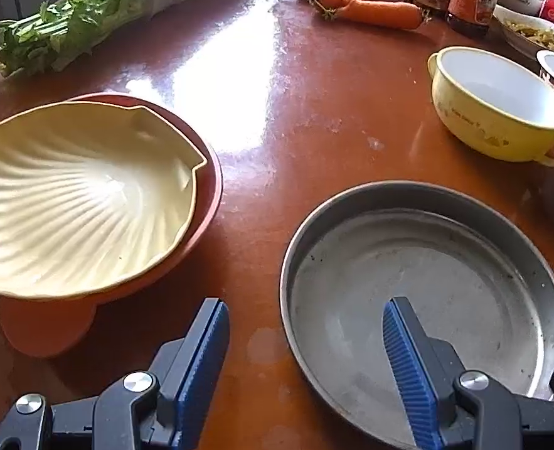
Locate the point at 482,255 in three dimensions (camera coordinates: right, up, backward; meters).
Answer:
(0.110, -0.017, -0.187)

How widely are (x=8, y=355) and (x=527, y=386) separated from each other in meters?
0.24

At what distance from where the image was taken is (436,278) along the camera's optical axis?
0.587 ft

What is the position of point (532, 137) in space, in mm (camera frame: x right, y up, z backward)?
(164, 55, -204)

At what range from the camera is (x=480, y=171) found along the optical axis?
23.8 cm

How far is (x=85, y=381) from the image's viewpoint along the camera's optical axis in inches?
5.53

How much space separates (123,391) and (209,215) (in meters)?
0.10

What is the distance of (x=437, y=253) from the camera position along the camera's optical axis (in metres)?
0.19

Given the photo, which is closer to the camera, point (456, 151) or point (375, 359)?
point (375, 359)

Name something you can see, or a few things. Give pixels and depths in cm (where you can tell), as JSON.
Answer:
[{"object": "orange plate", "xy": [207, 171], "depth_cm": 18.1}, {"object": "shallow steel pan", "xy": [426, 271], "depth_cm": 18.2}, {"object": "yellow bowl", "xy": [495, 108]}, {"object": "round brown desk", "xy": [301, 120], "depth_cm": 25.9}, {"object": "cream shell-shaped plate", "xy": [63, 202], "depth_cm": 18.1}]

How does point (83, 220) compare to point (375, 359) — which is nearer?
point (375, 359)

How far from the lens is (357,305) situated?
16.9 centimetres

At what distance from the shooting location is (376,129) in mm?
258

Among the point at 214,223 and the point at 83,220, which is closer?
the point at 83,220

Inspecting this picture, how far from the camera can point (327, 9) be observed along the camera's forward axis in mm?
385

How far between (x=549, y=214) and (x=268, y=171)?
0.19 meters

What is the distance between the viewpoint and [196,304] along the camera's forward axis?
0.17 meters

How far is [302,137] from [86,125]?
0.463 ft
